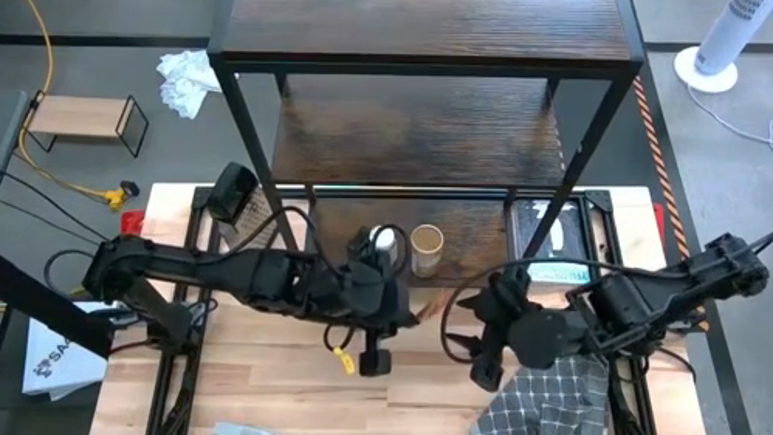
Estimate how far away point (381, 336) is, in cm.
70.6
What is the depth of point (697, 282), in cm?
59.2
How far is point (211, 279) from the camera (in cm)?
60.6
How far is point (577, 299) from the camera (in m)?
0.58
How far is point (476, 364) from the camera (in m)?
0.64
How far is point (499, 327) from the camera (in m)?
0.60
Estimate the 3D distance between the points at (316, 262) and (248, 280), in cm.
8.5
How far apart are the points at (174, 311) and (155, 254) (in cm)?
30.6
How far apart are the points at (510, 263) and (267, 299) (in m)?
0.33
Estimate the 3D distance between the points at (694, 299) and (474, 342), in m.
0.38
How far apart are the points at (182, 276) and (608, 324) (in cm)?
51.7
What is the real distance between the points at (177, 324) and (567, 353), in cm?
68.3
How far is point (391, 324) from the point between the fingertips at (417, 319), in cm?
7.5
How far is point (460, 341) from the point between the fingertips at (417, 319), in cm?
9.6
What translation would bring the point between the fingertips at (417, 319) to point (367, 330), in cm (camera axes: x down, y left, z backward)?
0.9, 7.4, 6.6
